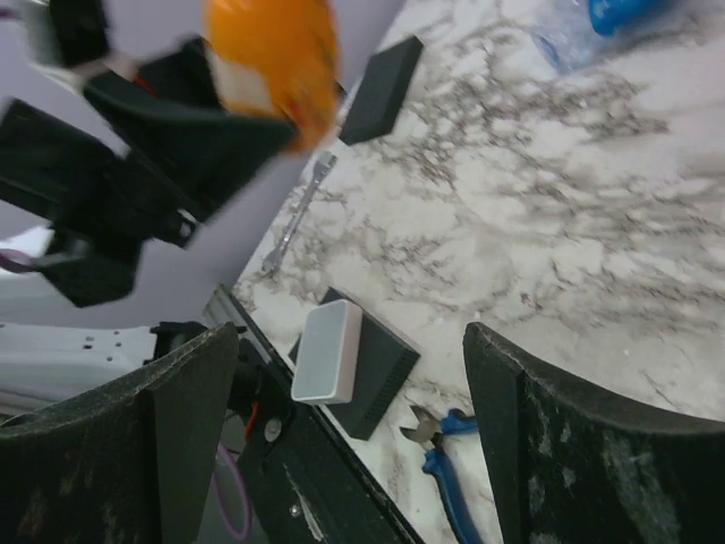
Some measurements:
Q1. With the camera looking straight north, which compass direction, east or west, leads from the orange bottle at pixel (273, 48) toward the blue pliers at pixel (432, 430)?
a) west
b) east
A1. b

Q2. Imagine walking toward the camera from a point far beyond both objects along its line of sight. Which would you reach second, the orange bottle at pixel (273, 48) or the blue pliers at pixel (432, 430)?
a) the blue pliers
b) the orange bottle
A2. b

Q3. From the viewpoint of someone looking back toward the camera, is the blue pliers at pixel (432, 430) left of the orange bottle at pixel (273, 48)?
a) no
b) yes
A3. b

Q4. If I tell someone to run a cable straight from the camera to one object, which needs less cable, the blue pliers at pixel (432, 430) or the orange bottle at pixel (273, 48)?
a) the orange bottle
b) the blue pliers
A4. a

